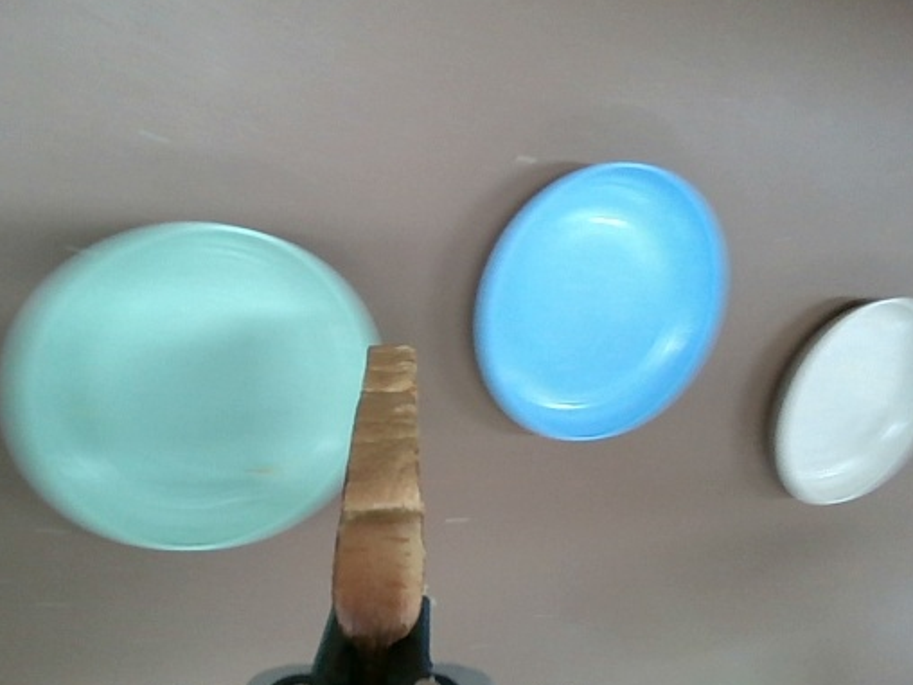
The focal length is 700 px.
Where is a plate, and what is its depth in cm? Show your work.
Pixel: (178, 382)
Endpoints: (141, 546), (218, 224)
Span in pixels = sqrt((218 - 141)^2 + (546 - 224)^2) = 331 px
Physical span: about 19.9 cm
Distance = focal length * physical span / span in pixels = 700 * 19.9 / 331 = 42.1 cm
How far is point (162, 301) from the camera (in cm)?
39.2
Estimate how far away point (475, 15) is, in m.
0.415
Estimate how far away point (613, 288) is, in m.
0.505
